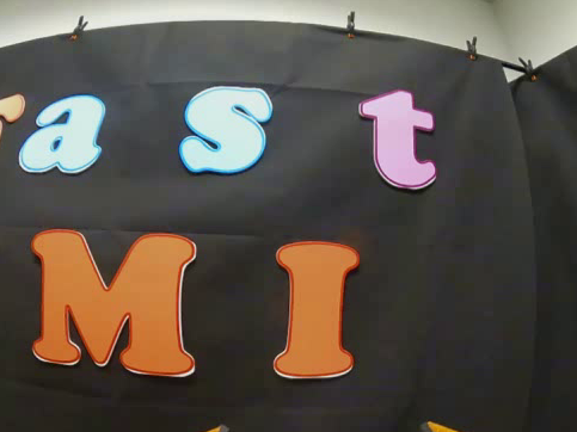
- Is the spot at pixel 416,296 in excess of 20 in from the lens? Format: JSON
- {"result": true}
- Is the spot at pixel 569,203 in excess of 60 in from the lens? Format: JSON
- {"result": false}
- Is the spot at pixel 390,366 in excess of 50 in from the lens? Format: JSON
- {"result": false}
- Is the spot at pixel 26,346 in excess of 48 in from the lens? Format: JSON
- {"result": false}
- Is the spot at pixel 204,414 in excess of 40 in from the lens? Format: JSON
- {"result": false}
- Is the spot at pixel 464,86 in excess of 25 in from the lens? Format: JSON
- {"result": true}
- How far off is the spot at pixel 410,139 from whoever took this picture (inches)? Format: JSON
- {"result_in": 29.5}
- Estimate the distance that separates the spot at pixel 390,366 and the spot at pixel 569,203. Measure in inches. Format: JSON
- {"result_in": 22.9}
